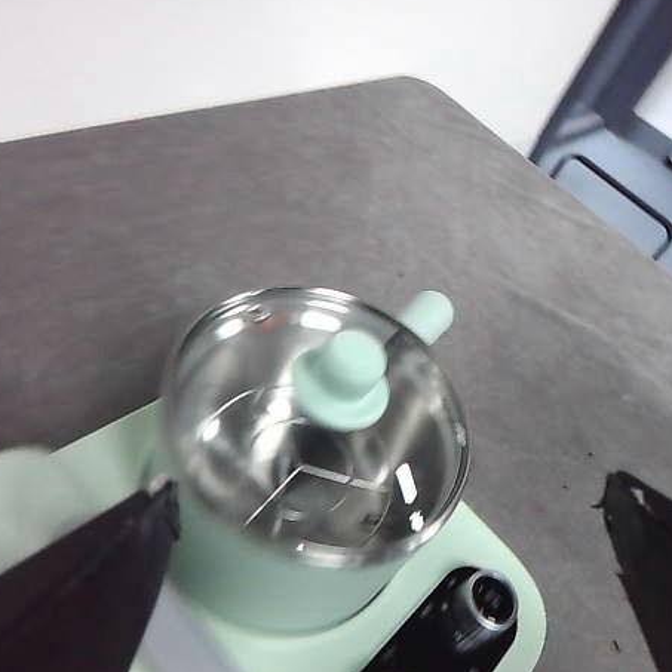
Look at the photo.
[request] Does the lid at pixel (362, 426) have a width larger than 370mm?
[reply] no
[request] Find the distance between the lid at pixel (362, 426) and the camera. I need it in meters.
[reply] 0.334
